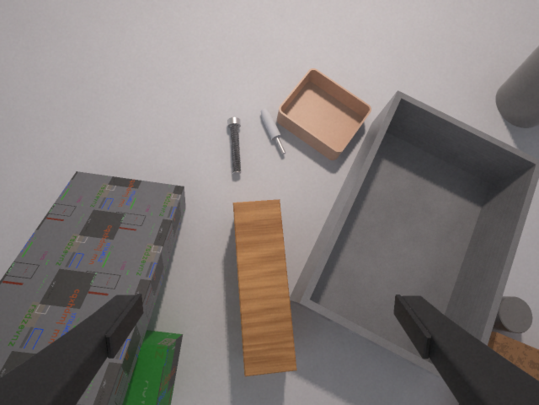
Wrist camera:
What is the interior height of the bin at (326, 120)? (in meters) 0.020 meters
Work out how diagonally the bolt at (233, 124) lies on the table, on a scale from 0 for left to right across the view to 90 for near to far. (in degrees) 85 degrees
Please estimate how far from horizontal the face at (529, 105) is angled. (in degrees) 81 degrees
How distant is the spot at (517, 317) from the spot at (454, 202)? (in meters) 0.108 meters
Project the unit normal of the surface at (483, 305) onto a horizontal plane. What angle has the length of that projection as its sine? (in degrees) 90 degrees
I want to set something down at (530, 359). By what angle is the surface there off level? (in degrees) 0 degrees
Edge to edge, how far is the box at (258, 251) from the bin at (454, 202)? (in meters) 0.006 meters
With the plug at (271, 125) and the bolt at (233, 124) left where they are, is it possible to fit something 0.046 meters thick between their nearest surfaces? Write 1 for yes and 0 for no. 0
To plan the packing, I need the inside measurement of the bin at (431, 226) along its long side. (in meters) 0.181 meters
